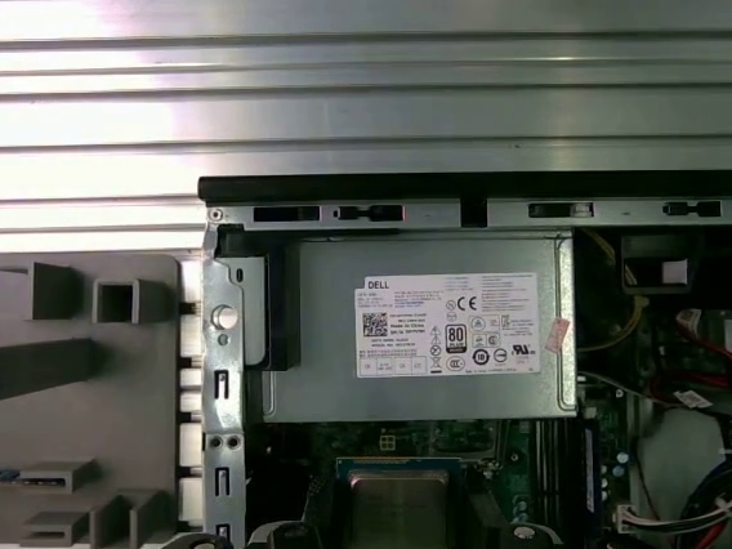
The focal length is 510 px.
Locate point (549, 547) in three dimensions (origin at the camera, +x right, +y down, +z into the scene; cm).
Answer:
(3.9, 5.8, 10.5)

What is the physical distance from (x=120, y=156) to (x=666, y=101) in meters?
0.41

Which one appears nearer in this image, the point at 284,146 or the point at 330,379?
the point at 330,379

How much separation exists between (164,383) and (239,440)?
0.638 feet

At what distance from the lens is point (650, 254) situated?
0.22 m

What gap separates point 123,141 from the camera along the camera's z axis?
38.4 cm

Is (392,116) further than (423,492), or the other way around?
(392,116)

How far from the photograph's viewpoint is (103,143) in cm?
38.5

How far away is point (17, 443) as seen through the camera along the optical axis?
1.189 feet

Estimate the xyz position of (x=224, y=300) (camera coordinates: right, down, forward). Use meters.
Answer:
(-0.056, 0.011, 0.203)

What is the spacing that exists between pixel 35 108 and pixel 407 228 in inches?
13.28

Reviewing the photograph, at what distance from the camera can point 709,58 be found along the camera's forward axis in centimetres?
38.4

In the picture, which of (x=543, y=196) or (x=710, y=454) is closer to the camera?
(x=543, y=196)

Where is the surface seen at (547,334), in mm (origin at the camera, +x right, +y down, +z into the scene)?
(77, 25, 214)

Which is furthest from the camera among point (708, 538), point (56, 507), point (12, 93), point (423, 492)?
point (12, 93)

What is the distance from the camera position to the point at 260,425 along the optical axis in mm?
214

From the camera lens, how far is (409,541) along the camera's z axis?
0.470 feet

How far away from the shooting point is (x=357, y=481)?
14.5 centimetres

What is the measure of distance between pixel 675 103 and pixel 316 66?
10.61 inches

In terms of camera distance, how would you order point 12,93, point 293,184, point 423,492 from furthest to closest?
point 12,93
point 293,184
point 423,492

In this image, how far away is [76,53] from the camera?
390 mm

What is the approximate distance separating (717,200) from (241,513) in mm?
230

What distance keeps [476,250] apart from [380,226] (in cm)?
4.2
